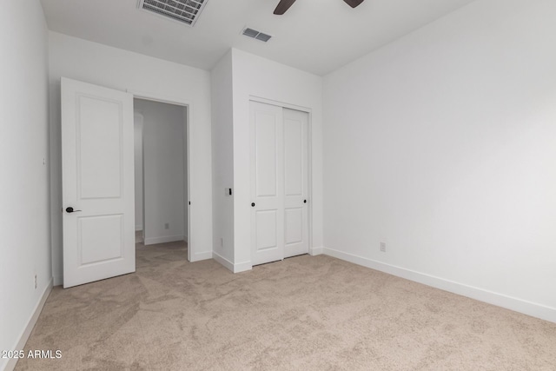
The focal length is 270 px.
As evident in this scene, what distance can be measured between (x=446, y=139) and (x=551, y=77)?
880 mm

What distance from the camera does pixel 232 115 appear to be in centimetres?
348

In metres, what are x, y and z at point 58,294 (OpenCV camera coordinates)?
(-2.25, 1.12, 2.75)

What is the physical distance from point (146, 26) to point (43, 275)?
2.80 metres

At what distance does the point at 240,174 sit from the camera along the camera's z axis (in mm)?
3529

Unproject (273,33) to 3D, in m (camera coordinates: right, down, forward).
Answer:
(-0.06, -1.80, 3.17)

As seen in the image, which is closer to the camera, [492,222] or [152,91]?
[492,222]

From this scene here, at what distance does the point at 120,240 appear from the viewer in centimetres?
329

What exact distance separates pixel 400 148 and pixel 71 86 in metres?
3.84

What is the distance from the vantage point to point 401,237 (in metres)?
3.23

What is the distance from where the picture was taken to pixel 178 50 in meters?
3.52

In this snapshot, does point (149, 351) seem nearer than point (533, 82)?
Yes

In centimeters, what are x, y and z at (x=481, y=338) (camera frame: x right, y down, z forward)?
(148, 111, 194)

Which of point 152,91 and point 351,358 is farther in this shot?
point 152,91

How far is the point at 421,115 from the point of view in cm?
304

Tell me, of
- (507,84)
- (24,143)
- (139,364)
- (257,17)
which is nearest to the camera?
(139,364)

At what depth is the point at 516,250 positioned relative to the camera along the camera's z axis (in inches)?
94.0

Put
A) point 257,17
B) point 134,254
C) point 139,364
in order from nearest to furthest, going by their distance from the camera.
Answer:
point 139,364 < point 257,17 < point 134,254

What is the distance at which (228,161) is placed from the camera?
359cm

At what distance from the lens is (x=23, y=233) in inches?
76.9

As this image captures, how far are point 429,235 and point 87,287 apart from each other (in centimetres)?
382

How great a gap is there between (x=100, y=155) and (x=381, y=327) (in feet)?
11.2

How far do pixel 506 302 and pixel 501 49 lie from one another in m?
2.31
